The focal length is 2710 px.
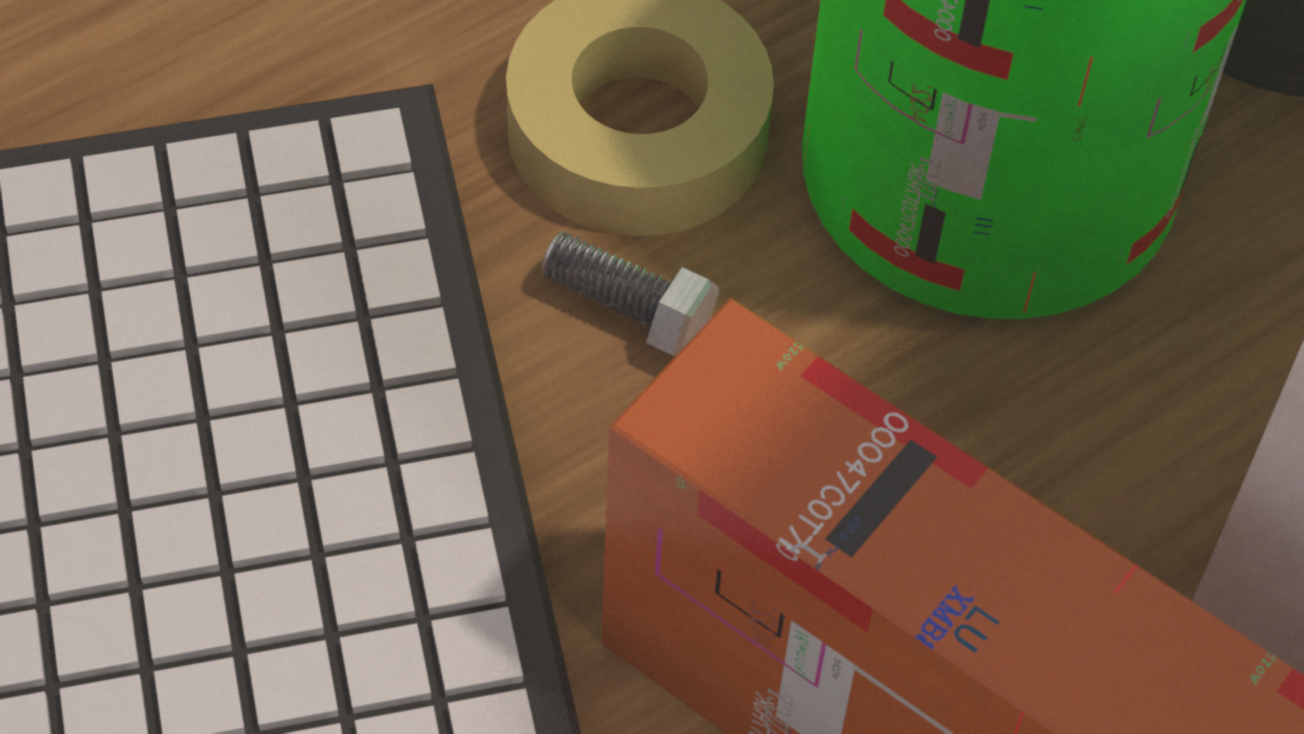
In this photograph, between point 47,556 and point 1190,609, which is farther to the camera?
point 47,556

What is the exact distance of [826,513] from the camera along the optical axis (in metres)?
0.49

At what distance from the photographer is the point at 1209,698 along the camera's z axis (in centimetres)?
47.3

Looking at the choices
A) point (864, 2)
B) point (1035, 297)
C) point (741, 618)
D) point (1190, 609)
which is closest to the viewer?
point (1190, 609)

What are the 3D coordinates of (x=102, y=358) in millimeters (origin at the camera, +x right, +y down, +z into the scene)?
(-120, -2, 593)

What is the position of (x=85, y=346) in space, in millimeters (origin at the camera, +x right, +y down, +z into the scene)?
(-124, -4, 591)

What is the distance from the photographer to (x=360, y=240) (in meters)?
0.61

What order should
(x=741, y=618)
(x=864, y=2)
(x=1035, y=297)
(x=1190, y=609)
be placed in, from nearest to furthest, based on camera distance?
(x=1190, y=609)
(x=741, y=618)
(x=864, y=2)
(x=1035, y=297)

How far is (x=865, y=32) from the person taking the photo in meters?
0.56

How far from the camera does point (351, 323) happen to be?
23.49 inches

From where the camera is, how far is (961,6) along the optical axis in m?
0.53

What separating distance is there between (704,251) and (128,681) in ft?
0.56

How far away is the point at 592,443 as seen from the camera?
602 mm

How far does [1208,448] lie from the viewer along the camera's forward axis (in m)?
0.61

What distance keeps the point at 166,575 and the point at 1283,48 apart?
11.49 inches

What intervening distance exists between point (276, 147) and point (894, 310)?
147mm

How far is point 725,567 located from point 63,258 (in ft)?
0.60

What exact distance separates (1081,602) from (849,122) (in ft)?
0.48

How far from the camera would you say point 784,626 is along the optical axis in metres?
0.51

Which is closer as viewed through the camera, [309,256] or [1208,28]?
[1208,28]

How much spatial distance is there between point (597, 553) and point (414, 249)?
0.08 meters

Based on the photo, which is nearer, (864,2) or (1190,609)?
(1190,609)

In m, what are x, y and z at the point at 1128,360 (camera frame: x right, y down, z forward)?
(0.109, -0.002, 0.618)
